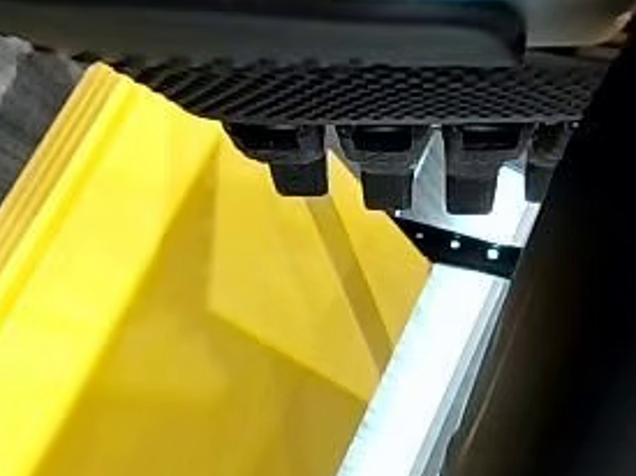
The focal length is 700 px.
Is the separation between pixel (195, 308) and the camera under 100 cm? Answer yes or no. Yes
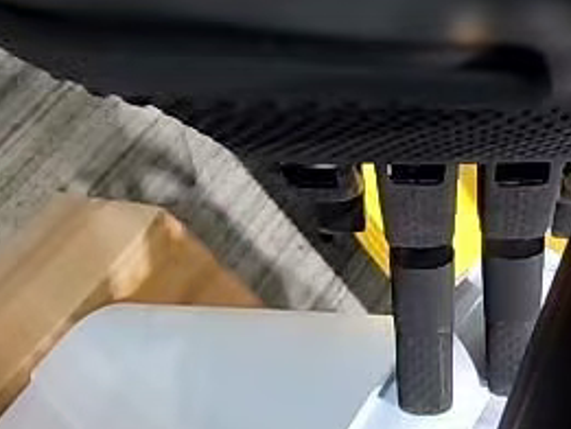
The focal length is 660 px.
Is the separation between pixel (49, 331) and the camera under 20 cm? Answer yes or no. No
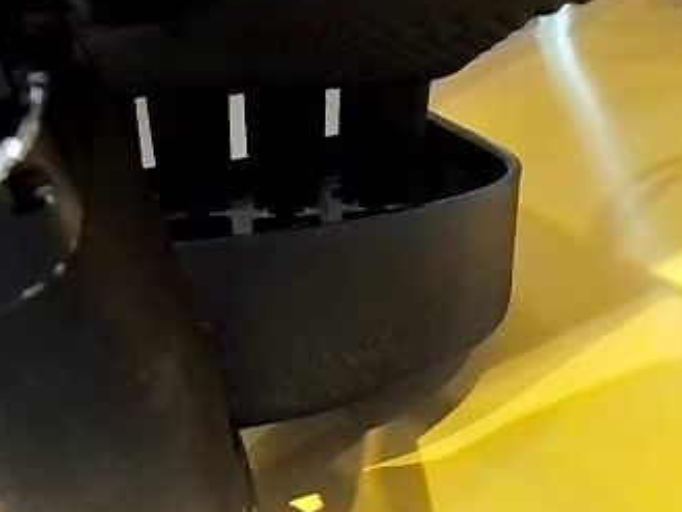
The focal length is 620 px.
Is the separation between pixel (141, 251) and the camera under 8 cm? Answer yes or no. Yes
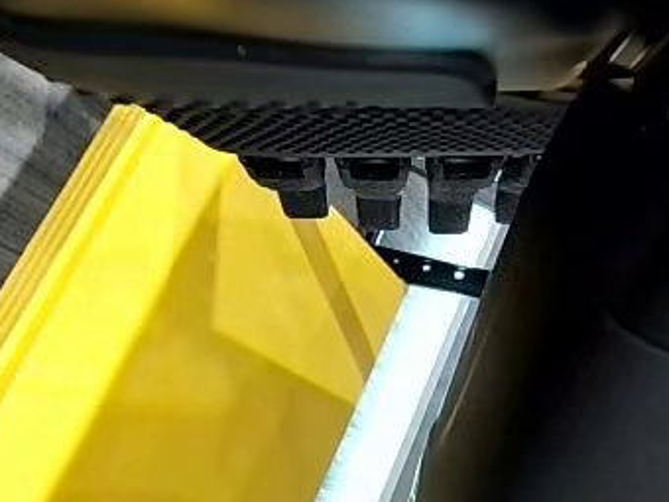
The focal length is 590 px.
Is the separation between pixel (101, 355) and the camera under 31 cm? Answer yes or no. No
